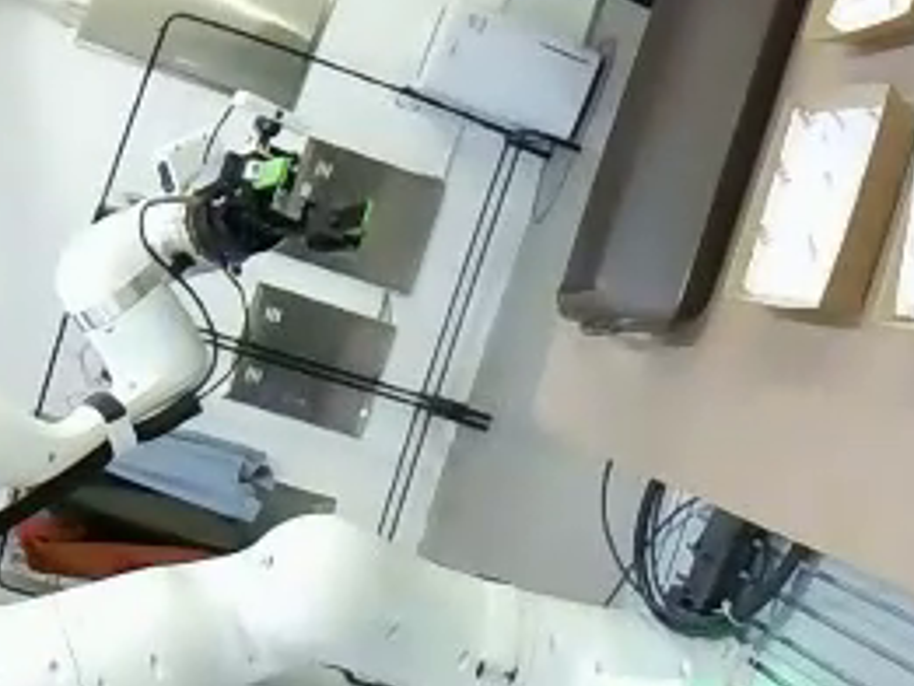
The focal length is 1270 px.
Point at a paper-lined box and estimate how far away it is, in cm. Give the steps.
Location: (838, 159)
Edge pixels: (792, 310), (860, 92)
Apparent size = √((860 − 792)² + (310 − 92)²) = 228 px
True size ≈ 14.4 cm
Distance = focal length × true size / apparent size = 1270 × 14.4 / 228 = 80.2 cm
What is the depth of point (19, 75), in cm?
379.1
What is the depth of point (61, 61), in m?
3.843
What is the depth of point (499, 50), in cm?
427.5
